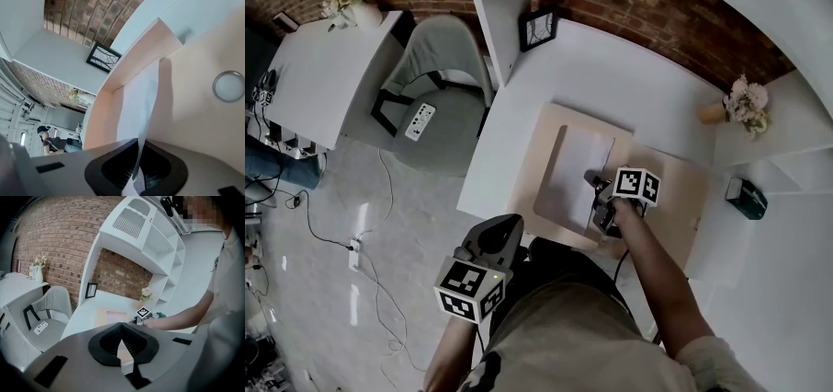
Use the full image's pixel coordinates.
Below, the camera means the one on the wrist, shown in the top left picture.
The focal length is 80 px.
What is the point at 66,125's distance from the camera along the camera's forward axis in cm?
197.8

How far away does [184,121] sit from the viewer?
0.068 metres

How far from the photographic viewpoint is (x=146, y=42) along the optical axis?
3.82 inches

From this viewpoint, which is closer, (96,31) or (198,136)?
(198,136)

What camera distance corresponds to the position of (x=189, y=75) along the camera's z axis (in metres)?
0.077

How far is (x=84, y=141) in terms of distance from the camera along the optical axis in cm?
16.5

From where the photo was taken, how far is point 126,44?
14.47 inches

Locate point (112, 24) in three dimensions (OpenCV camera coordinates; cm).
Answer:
(-6.4, -37.2, 35.6)

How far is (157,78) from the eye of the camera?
12.4 cm

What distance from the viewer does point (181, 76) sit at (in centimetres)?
8.7

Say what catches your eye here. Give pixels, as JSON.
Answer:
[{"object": "metal ring", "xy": [230, 85]}]

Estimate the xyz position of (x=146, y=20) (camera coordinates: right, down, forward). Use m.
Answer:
(0.076, -0.297, 0.249)

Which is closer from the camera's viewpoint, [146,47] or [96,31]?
[146,47]

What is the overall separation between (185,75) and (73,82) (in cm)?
39.8

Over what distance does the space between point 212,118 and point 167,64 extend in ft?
0.328

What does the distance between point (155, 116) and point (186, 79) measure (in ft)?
0.201

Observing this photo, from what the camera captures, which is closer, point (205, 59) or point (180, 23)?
point (205, 59)

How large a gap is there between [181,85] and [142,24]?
1.090ft
